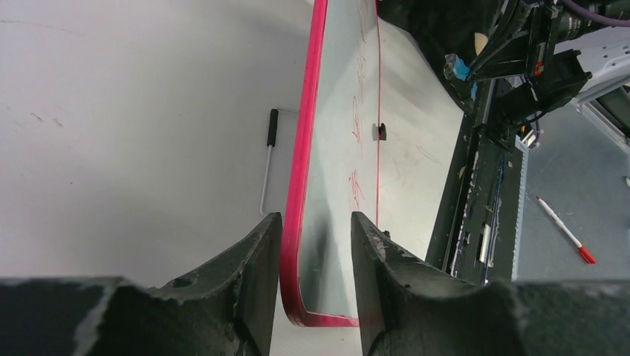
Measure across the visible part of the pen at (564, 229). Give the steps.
Real size ≈ 16.3 cm
Endpoints: (537, 197), (593, 263)
Apparent size = √((593 − 537)² + (263 − 197)²) = 87 px
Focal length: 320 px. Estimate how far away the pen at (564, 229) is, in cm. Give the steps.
Distance = focal length × real size / apparent size = 320 × 16.3 / 87 = 60.0 cm
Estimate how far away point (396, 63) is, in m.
0.58
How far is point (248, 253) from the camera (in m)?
0.10
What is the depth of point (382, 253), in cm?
9.5
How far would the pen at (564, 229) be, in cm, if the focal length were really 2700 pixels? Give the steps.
Distance = focal length × real size / apparent size = 2700 × 16.3 / 87 = 505.9 cm
